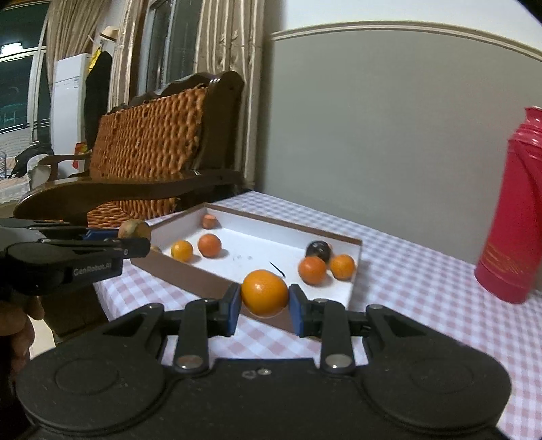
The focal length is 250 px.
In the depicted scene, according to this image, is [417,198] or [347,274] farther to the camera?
[417,198]

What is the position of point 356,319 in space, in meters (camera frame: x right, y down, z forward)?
(0.035, 0.035, 0.088)

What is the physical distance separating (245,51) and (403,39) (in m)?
0.51

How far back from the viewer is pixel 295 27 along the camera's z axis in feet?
2.10

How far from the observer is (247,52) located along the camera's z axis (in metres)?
0.69

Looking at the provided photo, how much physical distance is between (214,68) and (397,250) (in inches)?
32.90

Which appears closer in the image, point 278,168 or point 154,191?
point 154,191

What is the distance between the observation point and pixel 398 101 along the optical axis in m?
0.50

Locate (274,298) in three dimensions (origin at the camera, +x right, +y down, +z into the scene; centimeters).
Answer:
(0.5, 3.8, 13.3)

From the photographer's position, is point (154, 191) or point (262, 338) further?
point (154, 191)

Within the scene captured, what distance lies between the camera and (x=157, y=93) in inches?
41.40

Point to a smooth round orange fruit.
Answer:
[264,293]

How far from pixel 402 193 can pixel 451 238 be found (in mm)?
172

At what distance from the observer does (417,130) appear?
49.2 centimetres

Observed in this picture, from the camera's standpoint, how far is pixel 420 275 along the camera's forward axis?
0.39m

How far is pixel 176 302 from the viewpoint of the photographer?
302 mm

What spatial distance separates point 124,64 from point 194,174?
5.494 ft

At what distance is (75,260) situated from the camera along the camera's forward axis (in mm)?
117
